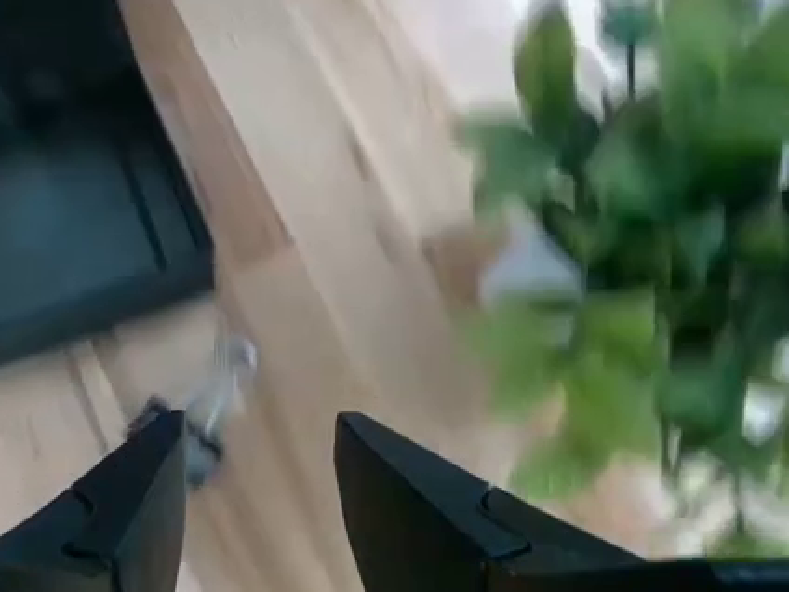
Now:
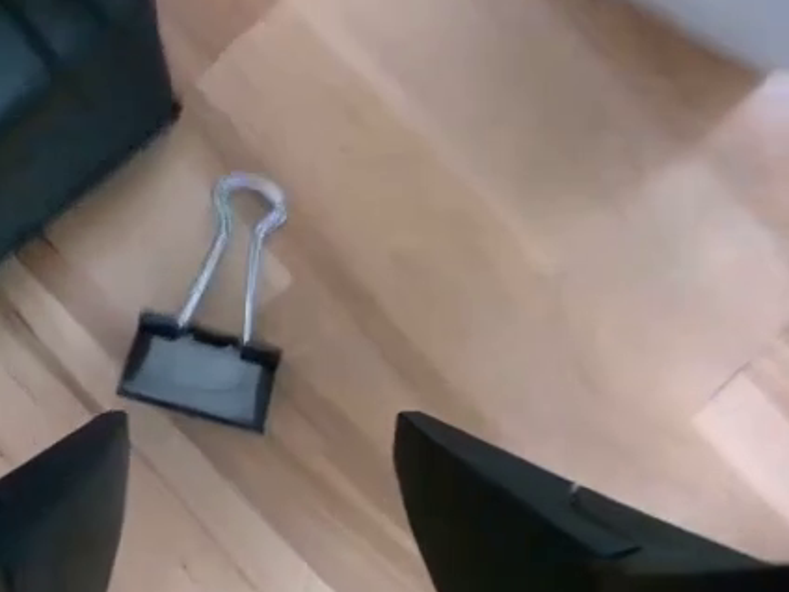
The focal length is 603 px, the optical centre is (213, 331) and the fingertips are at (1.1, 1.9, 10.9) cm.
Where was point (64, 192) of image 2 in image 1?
[132, 313]
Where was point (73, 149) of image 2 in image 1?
[147, 296]
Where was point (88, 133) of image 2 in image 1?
[158, 290]
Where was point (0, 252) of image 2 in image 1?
[81, 332]
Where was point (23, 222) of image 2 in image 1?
[104, 322]
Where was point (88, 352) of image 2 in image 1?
[110, 406]
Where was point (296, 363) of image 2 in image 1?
[232, 458]
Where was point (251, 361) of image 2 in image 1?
[207, 446]
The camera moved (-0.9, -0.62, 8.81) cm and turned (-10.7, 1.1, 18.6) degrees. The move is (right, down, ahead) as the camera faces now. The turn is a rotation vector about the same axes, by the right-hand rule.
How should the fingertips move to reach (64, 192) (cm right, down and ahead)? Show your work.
Match in image 1: (132, 313)
Lens distortion: small
Corrected for the turn = (132, 313) rotated by (10.7, -1.1, -18.6) degrees = (99, 230)
Parallax in y = 230 − 192 = 38 px
Pixels from centre = 230 − 331 = -101 px
Depth = (focal length × move down − pixels from centre × move ahead) ÷ parallax = (603 × (-0.62) − (-101) × 8.81) ÷ 38 = (-373.86 − (-889.81)) ÷ 38 = 515.95 ÷ 38 = 13.6 cm
Right of the camera = (x − centre x) × depth ÷ focal length = (64 − 213) × 13.6 ÷ 603 = -3.4 cm
Down from the camera = (y − centre y) × depth ÷ focal length = (192 − 331) × 13.6 ÷ 603 = -3.1 cm
Offset = (right, down, depth) − fingertips = (-3.4, -3.1, 13.6) − (1.1, 1.9, 10.9) = (-4.5, -5.0, 2.7) cm
Between the fingers? no
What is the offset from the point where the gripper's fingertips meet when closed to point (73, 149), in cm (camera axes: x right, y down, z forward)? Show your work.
Match in image 1: (147, 296)
Lens distortion: small
Corrected for the turn = (147, 296) rotated by (10.7, -1.1, -18.6) degrees = (107, 208)
Parallax in y = 208 − 149 = 59 px
Pixels from centre = 208 − 331 = -123 px
Depth = (focal length × move down − pixels from centre × move ahead) ÷ parallax = (603 × (-0.62) − (-123) × 8.81) ÷ 59 = (-373.86 − (-1083.63)) ÷ 59 = 709.77 ÷ 59 = 12.0 cm
Right of the camera = (x − centre x) × depth ÷ focal length = (73 − 213) × 12.0 ÷ 603 = -2.8 cm
Down from the camera = (y − centre y) × depth ÷ focal length = (149 − 331) × 12.0 ÷ 603 = -3.6 cm
Offset = (right, down, depth) − fingertips = (-2.8, -3.6, 12.0) − (1.1, 1.9, 10.9) = (-3.9, -5.5, 1.1) cm
Between the fingers? no
